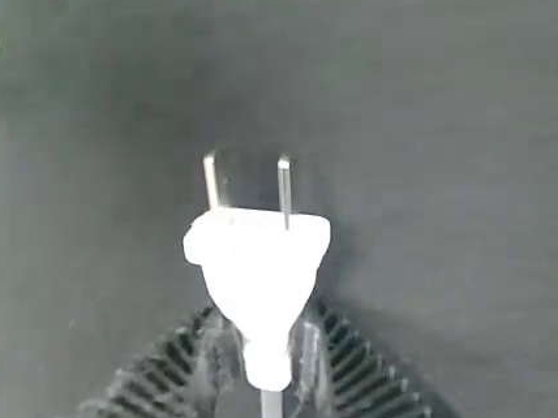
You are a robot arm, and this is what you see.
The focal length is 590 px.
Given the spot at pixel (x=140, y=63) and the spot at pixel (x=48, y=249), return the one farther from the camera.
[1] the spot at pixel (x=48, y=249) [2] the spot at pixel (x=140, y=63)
[1]
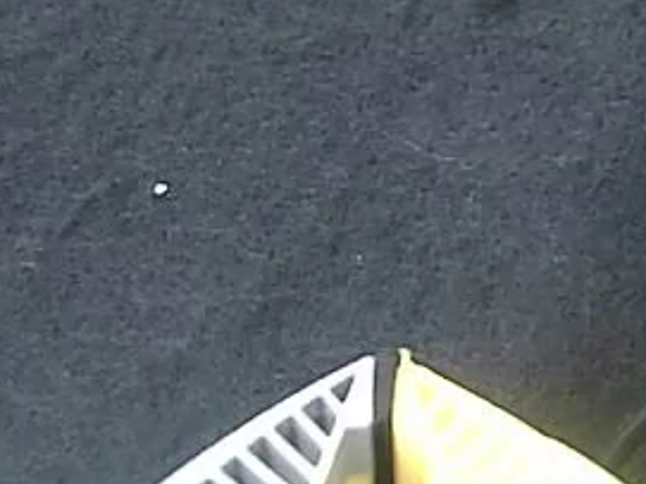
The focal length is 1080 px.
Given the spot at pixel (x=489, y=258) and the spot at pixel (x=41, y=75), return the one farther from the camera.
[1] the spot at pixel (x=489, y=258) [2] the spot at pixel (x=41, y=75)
[2]
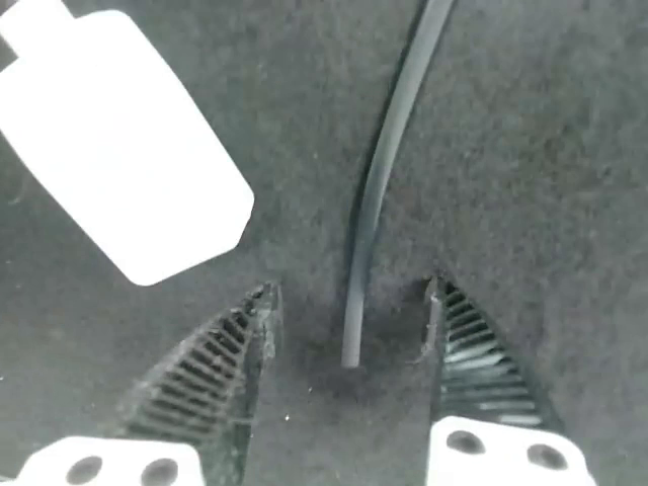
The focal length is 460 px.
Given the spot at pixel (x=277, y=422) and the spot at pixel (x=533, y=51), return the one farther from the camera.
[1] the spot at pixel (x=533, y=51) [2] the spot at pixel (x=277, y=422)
[2]
